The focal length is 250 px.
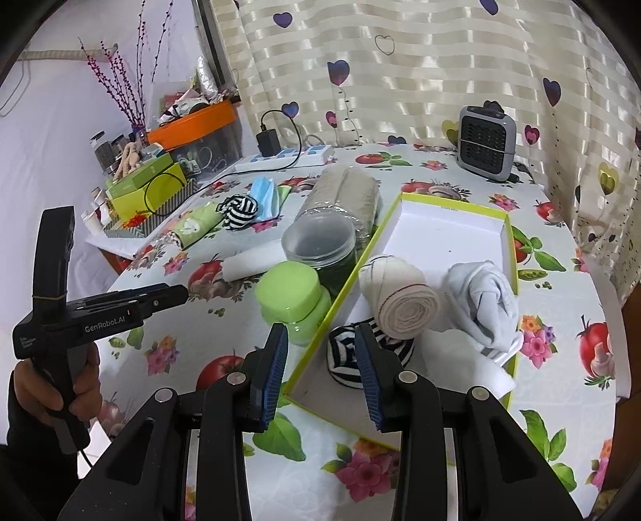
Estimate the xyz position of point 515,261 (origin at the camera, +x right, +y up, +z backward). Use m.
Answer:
(0.191, 0.008, -0.184)

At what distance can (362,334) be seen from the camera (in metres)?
0.106

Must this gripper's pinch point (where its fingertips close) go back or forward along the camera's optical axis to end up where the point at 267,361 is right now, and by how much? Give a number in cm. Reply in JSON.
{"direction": "back", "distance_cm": 4.4}

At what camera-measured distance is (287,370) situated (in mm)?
201

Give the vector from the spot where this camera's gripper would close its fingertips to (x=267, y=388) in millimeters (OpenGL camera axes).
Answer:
(-18, -3, 56)

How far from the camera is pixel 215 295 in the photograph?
0.287 m

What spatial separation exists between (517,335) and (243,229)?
0.384m

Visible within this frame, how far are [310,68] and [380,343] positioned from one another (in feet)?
1.995

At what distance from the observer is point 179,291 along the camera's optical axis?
20.3 centimetres

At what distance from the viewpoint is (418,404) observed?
61mm

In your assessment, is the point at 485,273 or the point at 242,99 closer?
the point at 485,273

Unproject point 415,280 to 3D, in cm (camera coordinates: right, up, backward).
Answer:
(6.9, -0.8, -16.6)

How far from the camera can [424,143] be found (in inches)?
20.16

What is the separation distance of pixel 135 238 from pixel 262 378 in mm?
632

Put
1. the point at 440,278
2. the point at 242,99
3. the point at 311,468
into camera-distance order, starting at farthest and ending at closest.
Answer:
the point at 242,99, the point at 440,278, the point at 311,468

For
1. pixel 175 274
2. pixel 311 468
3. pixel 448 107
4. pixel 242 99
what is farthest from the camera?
pixel 242 99

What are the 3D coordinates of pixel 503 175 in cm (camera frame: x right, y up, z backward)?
(33.8, 17.1, -33.2)

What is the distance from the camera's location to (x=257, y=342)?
22.7 centimetres

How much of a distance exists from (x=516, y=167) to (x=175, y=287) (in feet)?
2.179

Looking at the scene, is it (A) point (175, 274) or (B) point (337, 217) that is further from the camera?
(A) point (175, 274)

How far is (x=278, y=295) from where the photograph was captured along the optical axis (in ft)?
0.605

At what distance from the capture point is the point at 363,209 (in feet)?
0.871

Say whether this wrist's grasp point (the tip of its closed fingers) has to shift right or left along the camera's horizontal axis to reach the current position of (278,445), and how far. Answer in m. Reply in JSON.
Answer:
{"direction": "left", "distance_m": 0.032}

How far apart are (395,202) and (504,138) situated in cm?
26.1

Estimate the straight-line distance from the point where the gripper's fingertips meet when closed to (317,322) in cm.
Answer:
6.6

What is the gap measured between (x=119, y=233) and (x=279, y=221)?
0.538m

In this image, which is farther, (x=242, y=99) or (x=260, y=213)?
(x=242, y=99)
